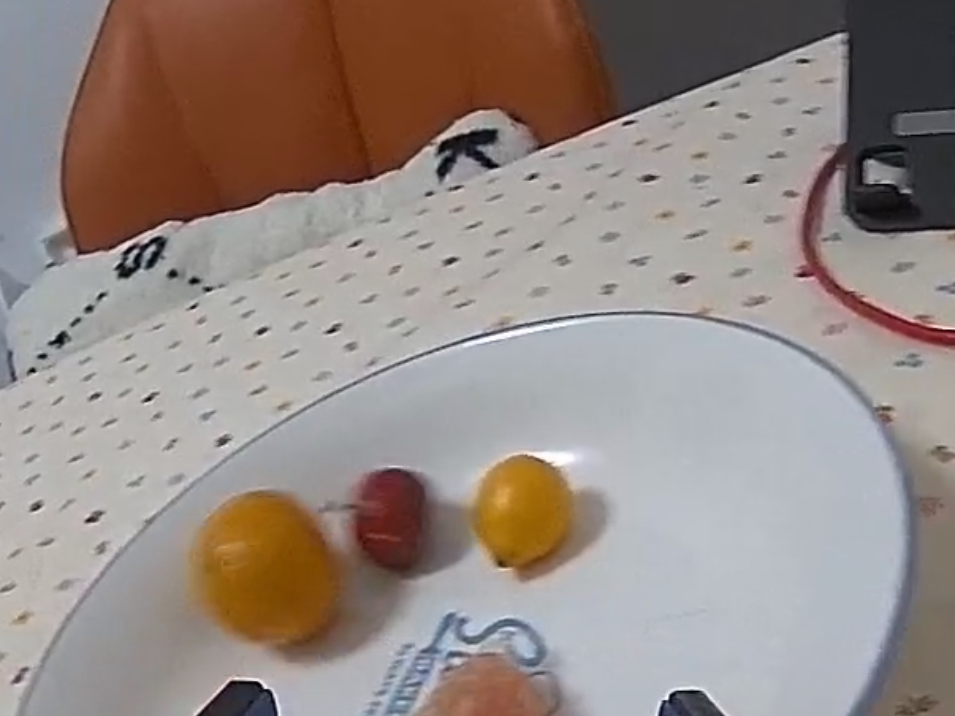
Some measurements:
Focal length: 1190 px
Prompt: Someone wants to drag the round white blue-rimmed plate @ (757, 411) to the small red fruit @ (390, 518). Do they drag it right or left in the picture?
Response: left

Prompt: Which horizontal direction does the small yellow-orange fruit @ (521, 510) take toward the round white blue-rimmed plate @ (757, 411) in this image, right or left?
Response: right

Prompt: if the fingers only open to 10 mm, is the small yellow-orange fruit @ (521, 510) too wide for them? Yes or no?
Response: yes

